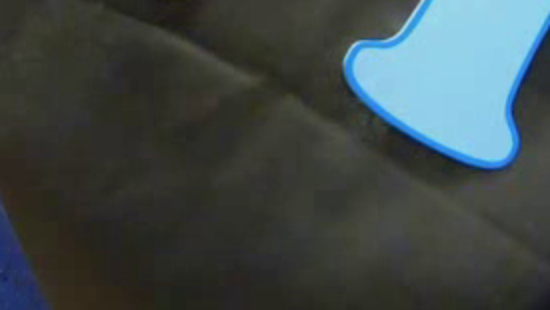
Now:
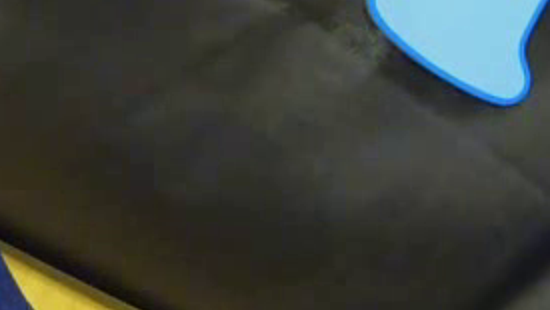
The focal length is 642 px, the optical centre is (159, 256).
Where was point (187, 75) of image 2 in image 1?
[166, 150]
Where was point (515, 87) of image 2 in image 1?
[502, 148]
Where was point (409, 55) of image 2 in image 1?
[389, 122]
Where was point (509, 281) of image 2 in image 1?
out of view
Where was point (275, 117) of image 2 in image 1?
[256, 189]
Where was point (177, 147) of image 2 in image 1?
[159, 221]
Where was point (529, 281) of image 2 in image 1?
out of view
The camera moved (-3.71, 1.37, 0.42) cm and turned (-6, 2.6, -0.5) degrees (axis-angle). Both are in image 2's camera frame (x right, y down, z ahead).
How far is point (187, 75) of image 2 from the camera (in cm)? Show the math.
In image 1: (166, 150)
Lens distortion: too large to triangulate
Depth: about 48.4 cm
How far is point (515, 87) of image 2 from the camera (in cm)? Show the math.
In image 1: (502, 148)
Lens distortion: too large to triangulate
Depth: about 48.7 cm
